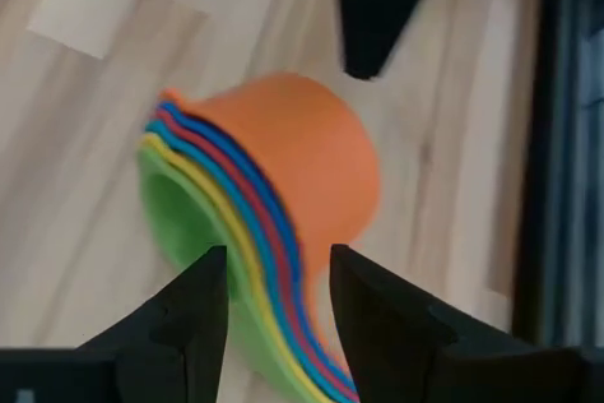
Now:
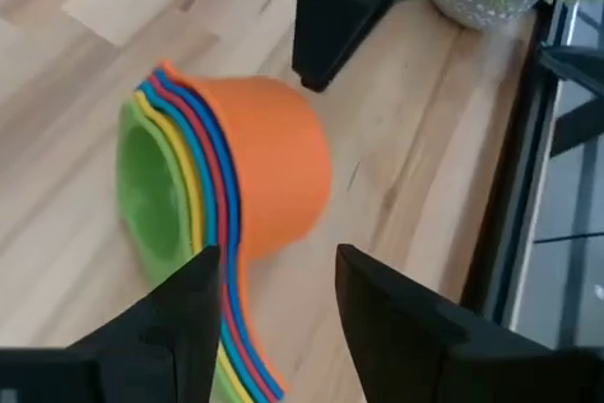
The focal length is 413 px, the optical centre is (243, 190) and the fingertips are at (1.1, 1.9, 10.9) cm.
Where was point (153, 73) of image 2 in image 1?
[161, 107]
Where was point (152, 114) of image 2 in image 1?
[172, 158]
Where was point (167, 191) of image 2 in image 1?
[210, 233]
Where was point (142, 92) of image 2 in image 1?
[155, 134]
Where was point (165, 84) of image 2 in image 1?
[179, 121]
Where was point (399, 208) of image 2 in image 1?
[438, 161]
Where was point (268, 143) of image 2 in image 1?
[309, 161]
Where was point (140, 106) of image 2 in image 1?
[157, 150]
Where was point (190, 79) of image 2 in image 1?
[203, 107]
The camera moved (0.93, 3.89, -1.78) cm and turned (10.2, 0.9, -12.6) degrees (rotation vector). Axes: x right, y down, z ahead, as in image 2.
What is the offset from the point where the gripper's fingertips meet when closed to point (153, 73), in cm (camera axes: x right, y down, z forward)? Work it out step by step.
In image 1: (161, 107)
Lens distortion: small
Corrected for the turn = (161, 107) rotated by (-10.2, -0.9, 12.6) degrees = (168, 165)
Shift in y = 165 - 73 = 92 px
Pixels from centre = 165 - 190 = -25 px
Depth = (focal length * move down - pixels from centre * move ahead) / shift = (413 * 3.89 - (-25) * (-1.78)) / 92 = (1606.57 - 44.5) / 92 = 1562.07 / 92 = 17.0 cm
Right of the camera = (x - centre x) * depth / focal length = (153 - 243) * 17.0 / 413 = -3.7 cm
Down from the camera = (y - centre y) * depth / focal length = (73 - 190) * 17.0 / 413 = -4.8 cm
Offset = (right, down, depth) - fingertips = (-3.7, -4.8, 17.0) - (1.1, 1.9, 10.9) = (-4.8, -6.7, 6.1) cm
Between the fingers? no
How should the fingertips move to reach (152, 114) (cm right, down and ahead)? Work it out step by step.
In image 1: (172, 158)
Lens distortion: small
Corrected for the turn = (172, 158) rotated by (-10.2, -0.9, 12.6) degrees = (166, 216)
Shift in y = 216 - 114 = 102 px
Pixels from centre = 216 - 190 = 26 px
Depth = (focal length * move down - pixels from centre * move ahead) / shift = (413 * 3.89 - 26 * (-1.78)) / 102 = (1606.57 - (-46.28)) / 102 = 1652.85 / 102 = 16.2 cm
Right of the camera = (x - centre x) * depth / focal length = (152 - 243) * 16.2 / 413 = -3.6 cm
Down from the camera = (y - centre y) * depth / focal length = (114 - 190) * 16.2 / 413 = -3.0 cm
Offset = (right, down, depth) - fingertips = (-3.6, -3.0, 16.2) - (1.1, 1.9, 10.9) = (-4.7, -4.9, 5.3) cm
Between the fingers? no
